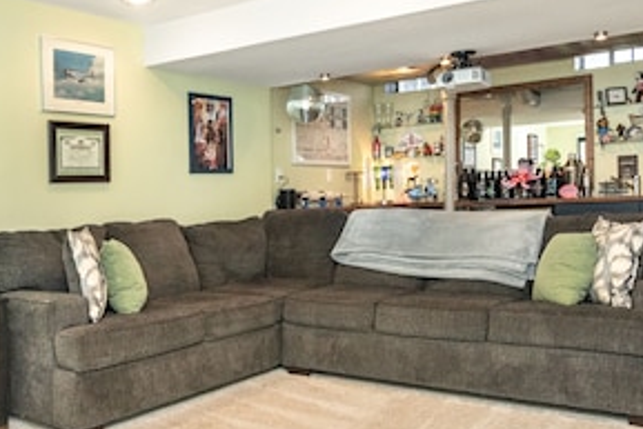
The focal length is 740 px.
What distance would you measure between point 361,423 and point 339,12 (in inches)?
78.6

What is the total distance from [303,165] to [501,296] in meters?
2.54

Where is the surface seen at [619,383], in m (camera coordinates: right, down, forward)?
(1.28, 0.72, 3.35)

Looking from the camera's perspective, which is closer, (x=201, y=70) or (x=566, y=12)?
(x=566, y=12)

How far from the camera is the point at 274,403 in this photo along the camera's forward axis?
3.63 metres

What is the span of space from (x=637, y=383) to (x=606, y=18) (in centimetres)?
178

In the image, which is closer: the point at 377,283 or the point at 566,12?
the point at 566,12

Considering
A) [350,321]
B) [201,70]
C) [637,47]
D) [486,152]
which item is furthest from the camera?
[486,152]

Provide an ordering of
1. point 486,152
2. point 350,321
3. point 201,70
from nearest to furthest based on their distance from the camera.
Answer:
1. point 350,321
2. point 201,70
3. point 486,152

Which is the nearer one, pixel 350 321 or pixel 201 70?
pixel 350 321

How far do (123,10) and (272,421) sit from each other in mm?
2450

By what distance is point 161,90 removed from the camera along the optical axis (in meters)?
4.77

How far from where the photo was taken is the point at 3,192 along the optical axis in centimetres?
384

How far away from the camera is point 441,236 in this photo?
442cm

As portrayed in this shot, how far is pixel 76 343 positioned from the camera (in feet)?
10.2

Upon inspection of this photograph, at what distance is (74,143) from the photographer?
419 centimetres

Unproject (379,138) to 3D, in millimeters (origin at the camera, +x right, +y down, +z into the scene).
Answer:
(559, -756, 7356)

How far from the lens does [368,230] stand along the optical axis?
4.70 m

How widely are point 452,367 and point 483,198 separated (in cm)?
285

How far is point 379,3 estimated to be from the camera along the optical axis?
3612 mm

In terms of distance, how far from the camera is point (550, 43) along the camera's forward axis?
4.34 metres

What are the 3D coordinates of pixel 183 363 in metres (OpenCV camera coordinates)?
(-0.67, 0.72, 3.60)

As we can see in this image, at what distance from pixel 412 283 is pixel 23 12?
2.67m
